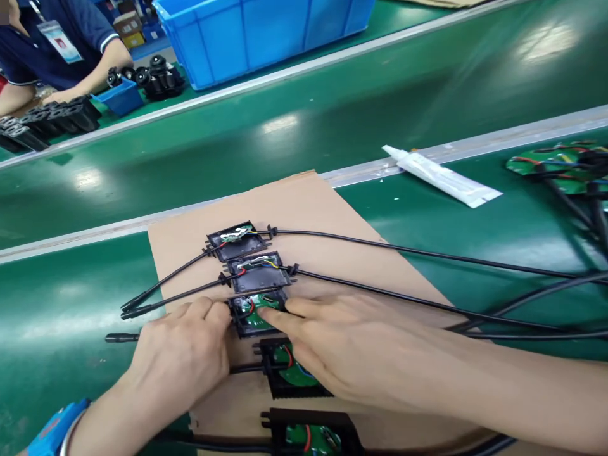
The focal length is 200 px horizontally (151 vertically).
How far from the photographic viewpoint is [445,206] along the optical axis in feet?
1.093

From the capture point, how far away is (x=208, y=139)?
42.5 centimetres

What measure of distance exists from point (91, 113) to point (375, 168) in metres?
0.763

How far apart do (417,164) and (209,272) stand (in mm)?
331

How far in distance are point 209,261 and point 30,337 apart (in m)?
0.306

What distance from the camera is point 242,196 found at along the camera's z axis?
0.293 meters

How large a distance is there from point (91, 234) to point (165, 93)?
1.856ft

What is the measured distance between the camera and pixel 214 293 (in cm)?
23.2

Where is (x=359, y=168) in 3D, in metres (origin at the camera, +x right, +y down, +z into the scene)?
(0.076, -0.120, 0.359)

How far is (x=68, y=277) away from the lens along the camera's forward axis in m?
0.196

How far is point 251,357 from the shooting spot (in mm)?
209

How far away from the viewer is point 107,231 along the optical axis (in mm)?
245

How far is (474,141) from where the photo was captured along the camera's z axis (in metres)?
0.391

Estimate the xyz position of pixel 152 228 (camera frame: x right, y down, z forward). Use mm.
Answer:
(-233, 2, 255)

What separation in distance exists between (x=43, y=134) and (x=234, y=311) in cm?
84.9

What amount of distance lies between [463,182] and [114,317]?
50.6 cm

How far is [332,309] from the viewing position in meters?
0.174

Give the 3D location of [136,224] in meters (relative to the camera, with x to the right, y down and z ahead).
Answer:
(-0.270, -0.006, 0.255)
